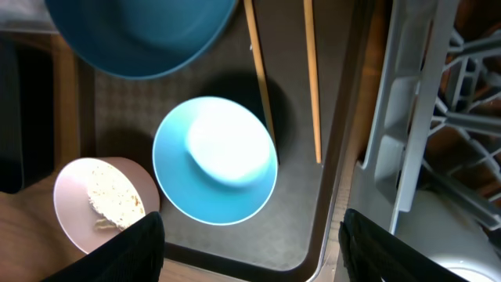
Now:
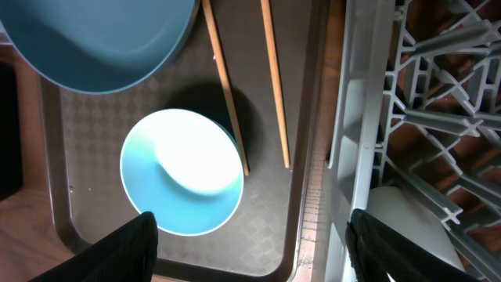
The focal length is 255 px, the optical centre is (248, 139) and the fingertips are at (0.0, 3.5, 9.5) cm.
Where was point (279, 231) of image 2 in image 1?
[306, 227]
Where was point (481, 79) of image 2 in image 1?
out of view
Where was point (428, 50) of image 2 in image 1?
[477, 51]
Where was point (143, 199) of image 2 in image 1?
[172, 187]
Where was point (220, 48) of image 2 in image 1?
[257, 39]
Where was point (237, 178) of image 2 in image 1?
[269, 169]
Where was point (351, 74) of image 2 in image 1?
[397, 73]
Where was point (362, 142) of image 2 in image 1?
[411, 142]
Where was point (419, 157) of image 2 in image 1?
[459, 162]
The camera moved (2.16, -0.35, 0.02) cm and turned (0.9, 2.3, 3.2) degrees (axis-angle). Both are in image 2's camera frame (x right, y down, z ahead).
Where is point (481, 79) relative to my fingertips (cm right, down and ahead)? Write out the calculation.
Match in image 1: out of view, so can't triangulate
Estimated depth ≈ 19.9 cm
Right of the camera ≈ 18.5 cm
Down from the camera ≈ -4.7 cm
Offset = (right, down, depth) - fingertips = (18.5, -4.7, 19.9) - (0.0, 3.5, 9.5) = (18.5, -8.2, 10.4) cm
Between the fingers? no
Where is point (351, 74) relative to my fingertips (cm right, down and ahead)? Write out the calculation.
Match in image 1: (397, 73)
Lens distortion: small
Without the rotation = (397, 73) rotated by (-0.9, -2.3, -3.2) degrees = (379, 71)
Shift in x = 379 - 351 = 28 px
Pixels from centre = 379 - 248 = 131 px
Depth = (focal length * move right - pixels from centre * move ahead) / shift = (255 * 2.16 - 131 * 0.02) / 28 = (550.8 - 2.62) / 28 = 548.18 / 28 = 19.6 cm
Right of the camera = (x - centre x) * depth / focal length = (351 - 248) * 19.6 / 255 = 7.9 cm
Down from the camera = (y - centre y) * depth / focal length = (74 - 139) * 19.6 / 255 = -5.0 cm
Offset = (right, down, depth) - fingertips = (7.9, -5.0, 19.6) - (0.0, 3.5, 9.5) = (7.9, -8.5, 10.1) cm
Between the fingers? no
